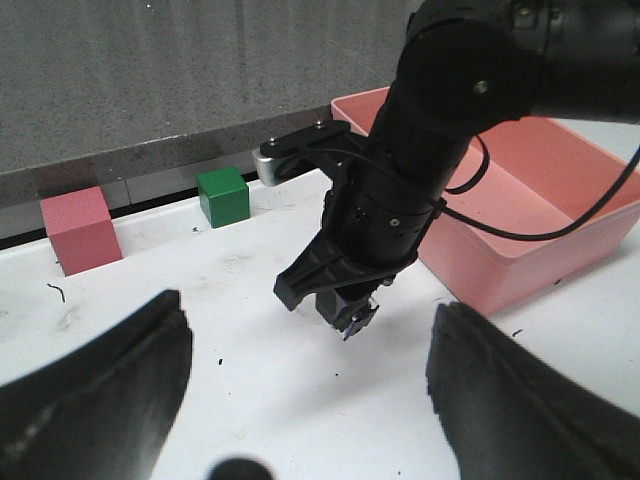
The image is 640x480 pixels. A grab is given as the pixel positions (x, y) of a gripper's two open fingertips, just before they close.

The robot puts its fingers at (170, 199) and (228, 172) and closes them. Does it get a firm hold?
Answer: No

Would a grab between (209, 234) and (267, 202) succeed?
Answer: No

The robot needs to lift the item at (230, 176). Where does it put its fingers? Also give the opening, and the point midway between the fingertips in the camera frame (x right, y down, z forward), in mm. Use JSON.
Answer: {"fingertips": [[195, 209], [251, 193]], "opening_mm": 71, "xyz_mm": [-117, -20, 591]}

